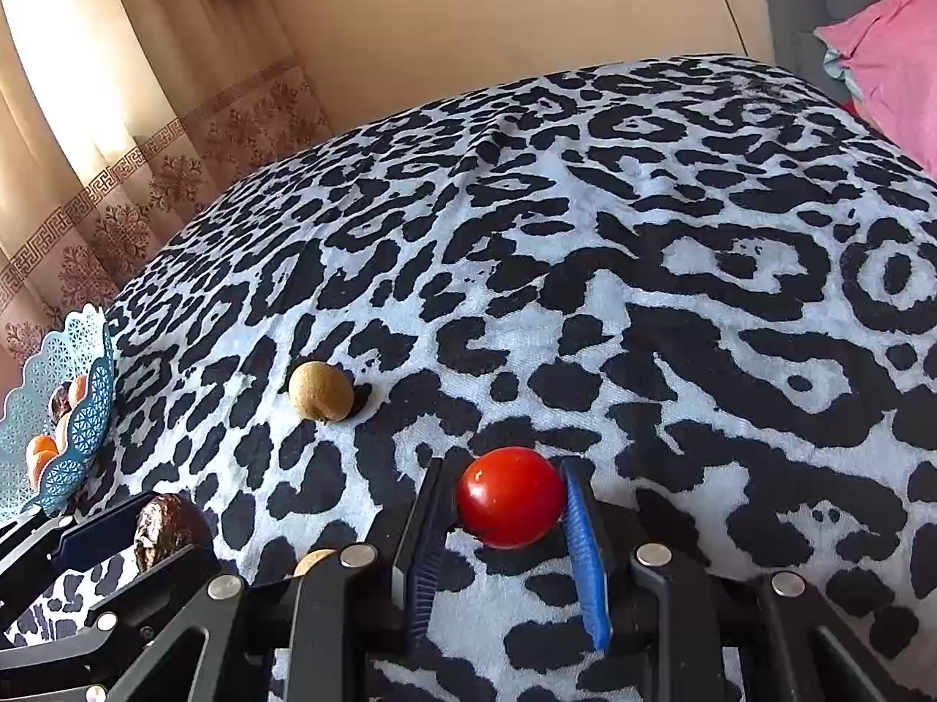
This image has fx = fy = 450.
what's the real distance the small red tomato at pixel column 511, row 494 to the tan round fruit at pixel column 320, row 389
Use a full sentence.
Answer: A string stretched from the small red tomato at pixel column 511, row 494 to the tan round fruit at pixel column 320, row 389 would measure 105 millimeters.
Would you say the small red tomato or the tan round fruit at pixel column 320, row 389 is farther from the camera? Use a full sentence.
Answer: From the camera's viewpoint, the farther of the small red tomato and the tan round fruit at pixel column 320, row 389 is the tan round fruit.
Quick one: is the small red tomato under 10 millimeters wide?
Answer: No
